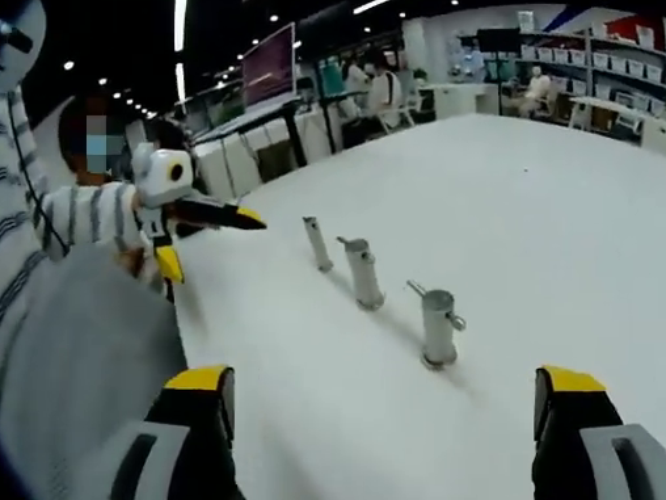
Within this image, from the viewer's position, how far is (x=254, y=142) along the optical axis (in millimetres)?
1980

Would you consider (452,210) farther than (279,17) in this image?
No

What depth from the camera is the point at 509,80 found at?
278.7 centimetres

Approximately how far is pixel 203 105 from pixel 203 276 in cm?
548.7

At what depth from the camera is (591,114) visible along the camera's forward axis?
253.6 cm

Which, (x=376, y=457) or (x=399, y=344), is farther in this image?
(x=399, y=344)

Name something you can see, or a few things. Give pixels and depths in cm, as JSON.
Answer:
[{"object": "pins", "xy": [363, 272], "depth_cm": 22.3}]

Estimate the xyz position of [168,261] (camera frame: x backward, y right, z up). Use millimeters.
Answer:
(-247, -168, -12)

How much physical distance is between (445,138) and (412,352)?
0.66m

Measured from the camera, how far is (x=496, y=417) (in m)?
0.13

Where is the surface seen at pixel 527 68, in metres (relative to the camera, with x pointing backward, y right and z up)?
(-3.280, 3.336, 3.324)

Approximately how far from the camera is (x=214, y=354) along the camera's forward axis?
243 mm

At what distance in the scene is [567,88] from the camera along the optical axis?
2848mm

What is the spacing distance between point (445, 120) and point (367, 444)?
3.452ft

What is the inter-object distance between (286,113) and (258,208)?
529 millimetres

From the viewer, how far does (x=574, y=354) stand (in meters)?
0.14

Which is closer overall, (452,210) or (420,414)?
(420,414)

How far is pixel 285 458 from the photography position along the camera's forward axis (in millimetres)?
148
